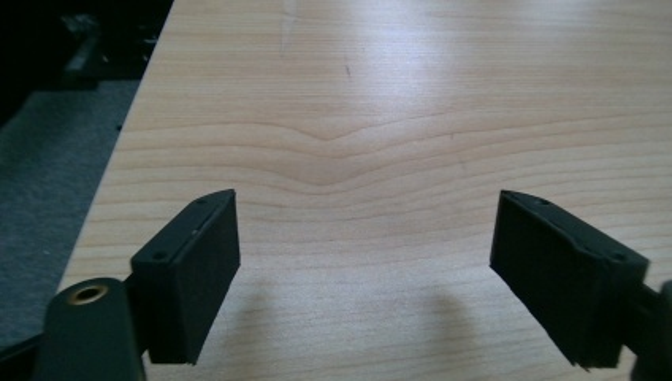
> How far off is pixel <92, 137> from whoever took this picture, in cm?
Looks like 84.9 centimeters.
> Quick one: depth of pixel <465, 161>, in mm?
The camera is 151 millimeters from pixel <465, 161>.
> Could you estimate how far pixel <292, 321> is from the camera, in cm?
Close to 10.9 centimeters.
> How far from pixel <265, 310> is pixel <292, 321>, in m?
It comes to 0.009 meters.
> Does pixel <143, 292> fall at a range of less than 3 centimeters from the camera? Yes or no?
No
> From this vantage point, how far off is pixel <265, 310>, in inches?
I'd estimate 4.3 inches.
